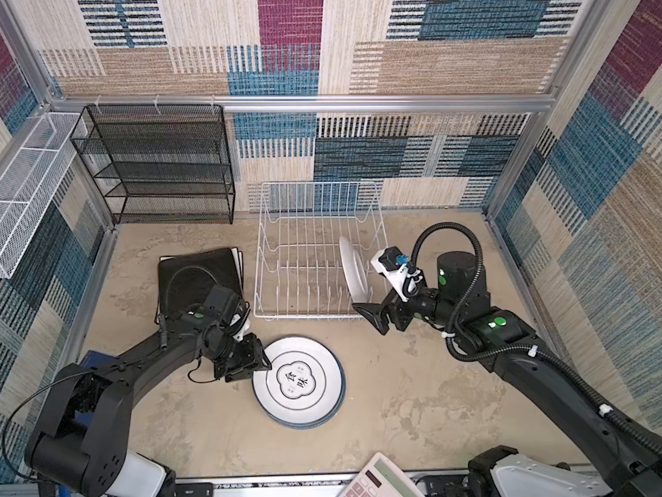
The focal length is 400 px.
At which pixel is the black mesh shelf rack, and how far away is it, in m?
(135, 157), 1.107 m
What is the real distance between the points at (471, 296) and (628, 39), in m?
0.636
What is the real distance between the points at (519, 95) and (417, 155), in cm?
27.2
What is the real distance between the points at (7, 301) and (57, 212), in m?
0.272
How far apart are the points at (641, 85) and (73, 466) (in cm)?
107.5
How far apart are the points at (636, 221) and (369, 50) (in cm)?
62.7
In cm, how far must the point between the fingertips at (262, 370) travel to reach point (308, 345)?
12.3
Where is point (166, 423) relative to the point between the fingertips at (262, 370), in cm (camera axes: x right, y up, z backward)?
-20.1, -10.6, 1.6
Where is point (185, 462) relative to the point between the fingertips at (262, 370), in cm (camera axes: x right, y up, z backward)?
-14.9, -16.5, 6.3
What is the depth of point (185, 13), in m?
0.812
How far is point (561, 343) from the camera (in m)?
0.974
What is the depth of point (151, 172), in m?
1.145
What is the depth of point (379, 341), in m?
0.959
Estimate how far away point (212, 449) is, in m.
0.815
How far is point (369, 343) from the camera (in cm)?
96.0
